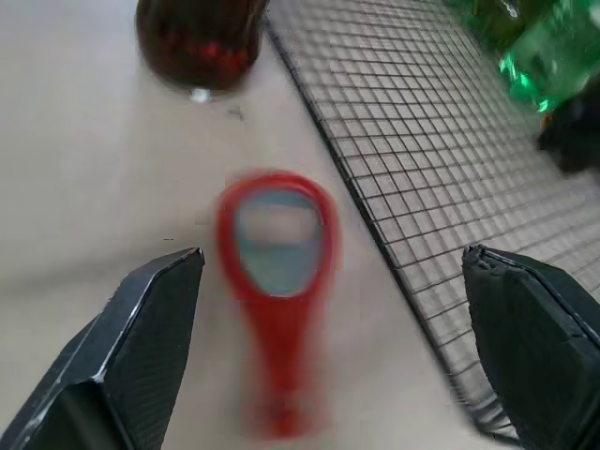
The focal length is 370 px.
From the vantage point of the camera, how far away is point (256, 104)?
0.636ft

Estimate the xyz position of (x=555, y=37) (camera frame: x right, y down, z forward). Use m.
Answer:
(0.194, -0.139, 0.273)

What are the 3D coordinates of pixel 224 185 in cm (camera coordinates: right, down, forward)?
(-3.1, -1.7, 16.1)

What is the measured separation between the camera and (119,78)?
16.8 cm

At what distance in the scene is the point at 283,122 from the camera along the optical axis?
0.641 feet

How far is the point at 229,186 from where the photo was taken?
0.531 feet

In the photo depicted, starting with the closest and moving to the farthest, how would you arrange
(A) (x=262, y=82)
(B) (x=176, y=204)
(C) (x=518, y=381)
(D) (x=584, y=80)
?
(C) (x=518, y=381), (B) (x=176, y=204), (A) (x=262, y=82), (D) (x=584, y=80)

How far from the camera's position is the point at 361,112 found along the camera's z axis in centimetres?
22.7

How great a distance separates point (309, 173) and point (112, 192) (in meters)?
0.090

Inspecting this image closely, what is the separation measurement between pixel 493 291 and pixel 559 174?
27.0cm

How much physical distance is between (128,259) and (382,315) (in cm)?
10.5

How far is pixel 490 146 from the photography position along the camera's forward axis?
0.270 m

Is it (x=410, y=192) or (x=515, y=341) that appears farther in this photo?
(x=410, y=192)

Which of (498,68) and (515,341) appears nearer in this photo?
(515,341)

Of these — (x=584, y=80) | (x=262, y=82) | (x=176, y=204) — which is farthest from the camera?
(x=584, y=80)

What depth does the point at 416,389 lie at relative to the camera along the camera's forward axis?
151 millimetres

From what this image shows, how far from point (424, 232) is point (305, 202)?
71 millimetres

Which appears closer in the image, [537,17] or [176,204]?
[176,204]

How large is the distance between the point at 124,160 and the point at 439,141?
195 millimetres

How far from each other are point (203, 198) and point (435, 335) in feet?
0.394

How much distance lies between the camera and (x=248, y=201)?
0.162 m

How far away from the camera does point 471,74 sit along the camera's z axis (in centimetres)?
30.8

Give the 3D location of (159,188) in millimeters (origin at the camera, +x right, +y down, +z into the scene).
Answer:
(-54, -14, 148)
